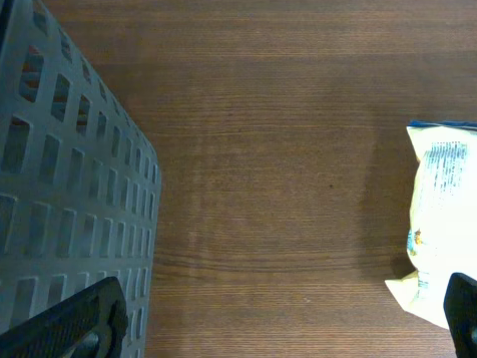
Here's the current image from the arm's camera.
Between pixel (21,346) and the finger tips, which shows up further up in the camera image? In the camera image, the finger tips appear further up.
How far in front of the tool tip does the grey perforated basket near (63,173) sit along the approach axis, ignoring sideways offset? Approx. 9.4 cm.
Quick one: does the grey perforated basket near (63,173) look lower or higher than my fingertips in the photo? The grey perforated basket near (63,173) is higher in the photo.
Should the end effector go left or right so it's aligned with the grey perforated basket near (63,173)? Left, I think.
